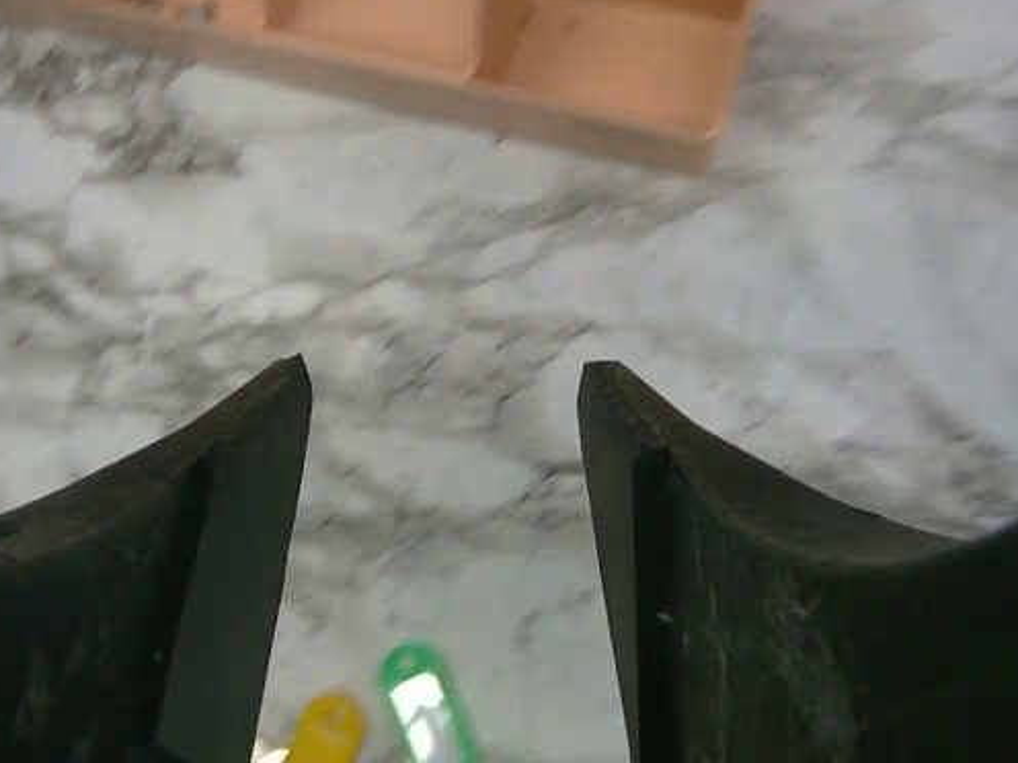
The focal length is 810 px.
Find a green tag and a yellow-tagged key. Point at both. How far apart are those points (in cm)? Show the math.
Green tag: at (427, 712), depth: about 26.9 cm
Yellow-tagged key: at (333, 723), depth: about 27.2 cm
Difference in the image plane: about 3.3 cm
Depth difference = 27.2 - 26.9 = 0.3 cm
Total distance = sqrt(difference in the image plane^2 + depth difference^2) = sqrt(3.3^2 + 0.3^2) = 3.3 cm
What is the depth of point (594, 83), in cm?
29.9
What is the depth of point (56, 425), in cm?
31.6
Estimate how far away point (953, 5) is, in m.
0.28
